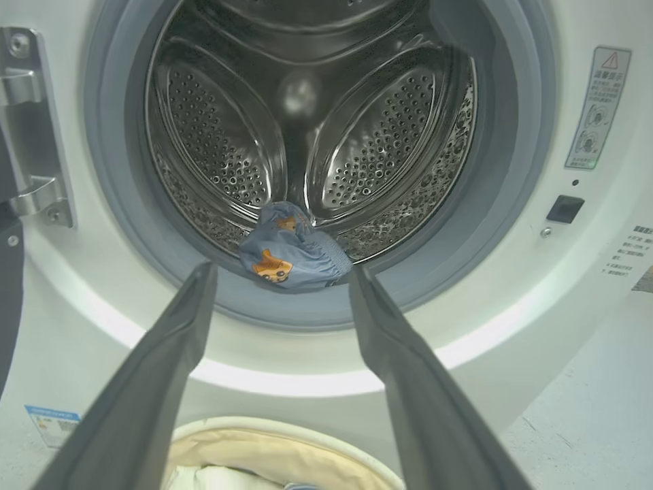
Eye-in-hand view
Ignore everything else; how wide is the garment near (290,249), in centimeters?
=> approx. 11.4 centimeters
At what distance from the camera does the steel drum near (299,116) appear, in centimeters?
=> approx. 58.4 centimeters
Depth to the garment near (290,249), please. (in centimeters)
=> approx. 37.0 centimeters
